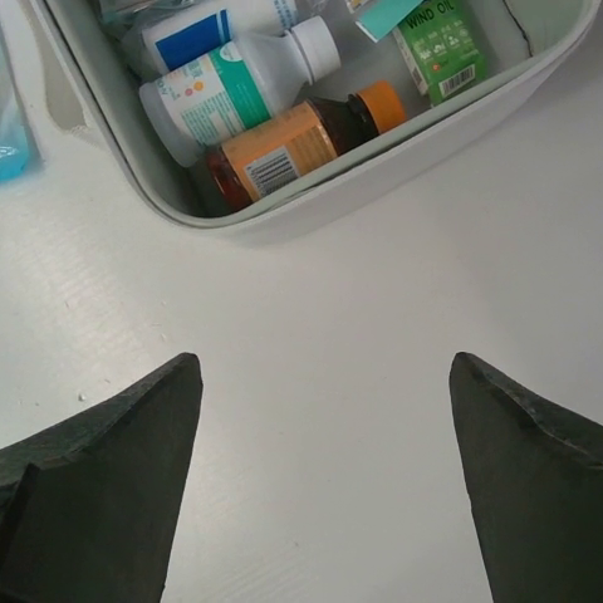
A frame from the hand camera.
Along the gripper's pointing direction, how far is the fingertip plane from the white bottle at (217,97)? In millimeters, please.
About 162 mm along the axis.

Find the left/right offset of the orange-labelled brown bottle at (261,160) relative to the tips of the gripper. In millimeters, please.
31 mm to the left, more or less.

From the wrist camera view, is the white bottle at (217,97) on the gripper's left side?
yes

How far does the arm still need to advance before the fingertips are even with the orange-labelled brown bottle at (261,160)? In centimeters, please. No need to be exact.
Around 14 cm to go.

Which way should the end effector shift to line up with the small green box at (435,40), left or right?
Right!

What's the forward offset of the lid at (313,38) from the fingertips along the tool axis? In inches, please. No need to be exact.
Looks like 8 in.

